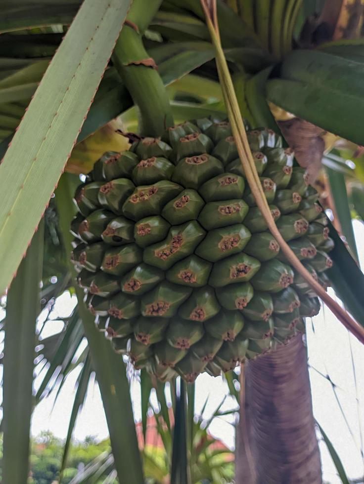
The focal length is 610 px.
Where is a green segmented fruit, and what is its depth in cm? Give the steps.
Position in the image: (196, 250)
Opposite edges: (122, 352), (277, 137)
Apparent size = sqrt((277 - 122)^2 + (352 - 137)^2) = 265 px
Real size ≈ 19.0 cm
Distance = focal length * real size / apparent size = 610 * 19.0 / 265 = 43.7 cm
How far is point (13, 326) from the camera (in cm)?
52.4
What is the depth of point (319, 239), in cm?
45.1
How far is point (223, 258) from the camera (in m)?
0.43
